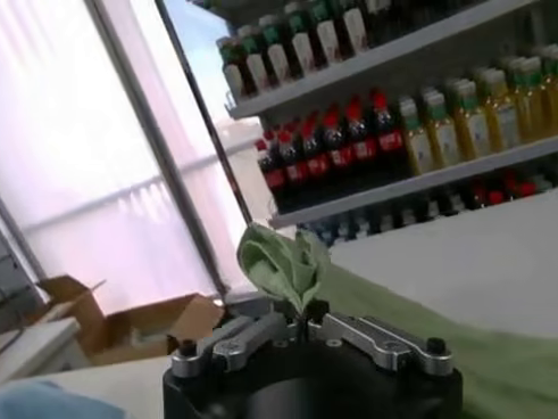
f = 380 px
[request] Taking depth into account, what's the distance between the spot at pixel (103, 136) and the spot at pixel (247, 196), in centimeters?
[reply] Approximately 85.7 cm
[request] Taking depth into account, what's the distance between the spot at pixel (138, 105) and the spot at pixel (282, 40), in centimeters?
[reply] Approximately 105.9 cm
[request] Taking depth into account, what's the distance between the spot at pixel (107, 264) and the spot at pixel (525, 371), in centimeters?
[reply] Approximately 241.2 cm
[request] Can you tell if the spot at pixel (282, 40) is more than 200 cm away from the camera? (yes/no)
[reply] No
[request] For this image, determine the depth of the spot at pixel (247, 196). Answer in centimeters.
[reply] Approximately 189.0 cm
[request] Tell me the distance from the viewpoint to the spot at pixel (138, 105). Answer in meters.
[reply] Approximately 1.835 m
